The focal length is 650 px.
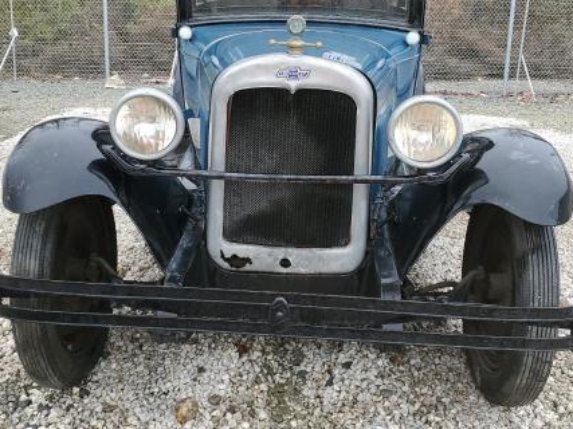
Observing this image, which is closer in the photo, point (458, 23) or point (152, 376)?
point (152, 376)

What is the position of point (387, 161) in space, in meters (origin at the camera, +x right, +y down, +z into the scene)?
(0.41, -0.22, 2.65)

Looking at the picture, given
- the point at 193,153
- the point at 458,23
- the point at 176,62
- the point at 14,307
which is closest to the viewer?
the point at 14,307

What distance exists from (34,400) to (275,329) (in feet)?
3.68

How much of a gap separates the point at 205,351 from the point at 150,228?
68 centimetres

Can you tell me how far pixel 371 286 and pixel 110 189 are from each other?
43.0 inches

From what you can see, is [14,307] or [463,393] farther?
[463,393]

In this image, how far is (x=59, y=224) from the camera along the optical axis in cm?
251

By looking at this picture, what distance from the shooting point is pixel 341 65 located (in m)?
2.42

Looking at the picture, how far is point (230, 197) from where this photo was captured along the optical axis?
249 centimetres

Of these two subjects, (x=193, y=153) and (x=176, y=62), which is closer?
(x=193, y=153)

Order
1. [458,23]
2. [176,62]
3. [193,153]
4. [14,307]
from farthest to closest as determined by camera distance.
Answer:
[458,23] > [176,62] > [193,153] > [14,307]

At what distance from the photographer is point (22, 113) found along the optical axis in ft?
27.1

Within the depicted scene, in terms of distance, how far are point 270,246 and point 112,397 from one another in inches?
35.1

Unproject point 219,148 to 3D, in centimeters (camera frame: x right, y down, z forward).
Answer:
(-25, -25, 240)

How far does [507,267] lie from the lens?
2581 mm

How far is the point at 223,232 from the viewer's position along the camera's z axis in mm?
2525

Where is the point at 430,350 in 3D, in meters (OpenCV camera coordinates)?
(0.66, 0.63, 3.05)

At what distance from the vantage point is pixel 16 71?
1120 centimetres

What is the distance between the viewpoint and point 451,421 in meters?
2.57

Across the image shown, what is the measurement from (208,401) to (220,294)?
64cm

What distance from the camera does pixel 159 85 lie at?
33.6 ft

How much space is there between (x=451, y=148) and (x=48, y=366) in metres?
1.69
